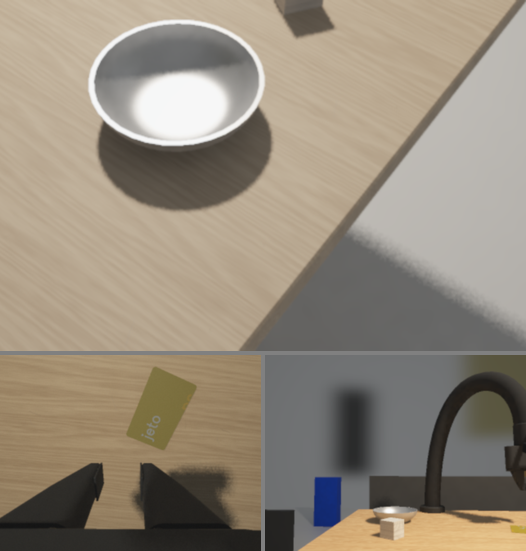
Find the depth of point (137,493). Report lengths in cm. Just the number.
23.1
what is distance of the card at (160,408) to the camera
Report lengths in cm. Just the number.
17.8
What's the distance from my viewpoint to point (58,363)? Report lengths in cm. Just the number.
16.7
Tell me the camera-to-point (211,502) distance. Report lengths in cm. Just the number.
22.9
